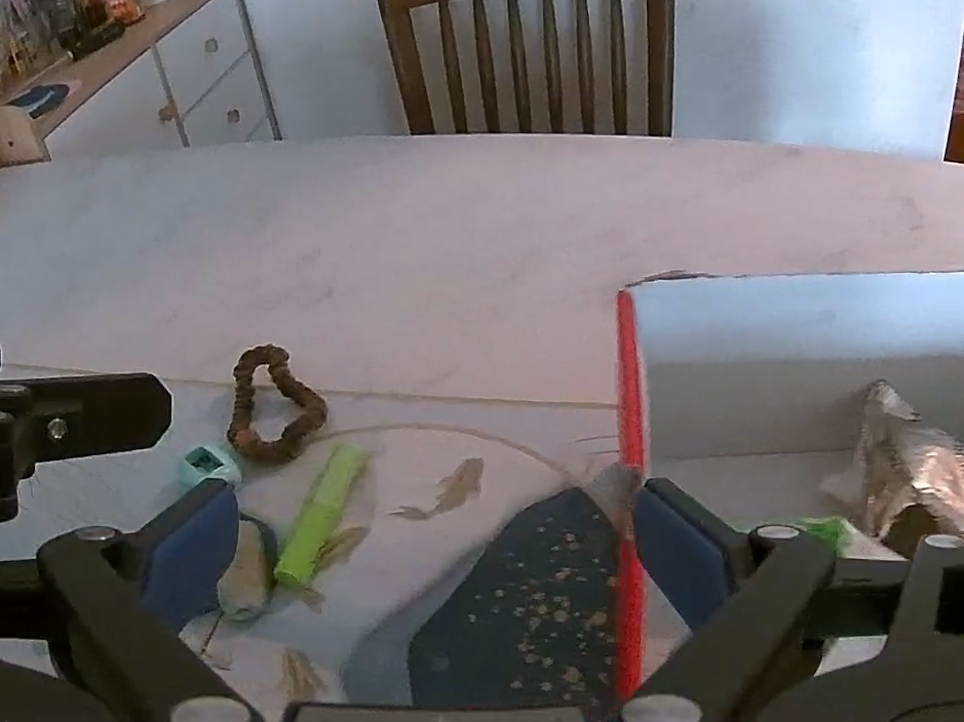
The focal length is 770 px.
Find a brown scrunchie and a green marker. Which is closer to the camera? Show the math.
Brown scrunchie: pixel (281, 449), depth: about 40.5 cm
Green marker: pixel (299, 561), depth: about 34.2 cm
Compare the depths: 34.2 < 40.5
Answer: green marker
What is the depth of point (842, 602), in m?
0.080
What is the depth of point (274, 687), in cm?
30.6
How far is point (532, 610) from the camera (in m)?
0.320
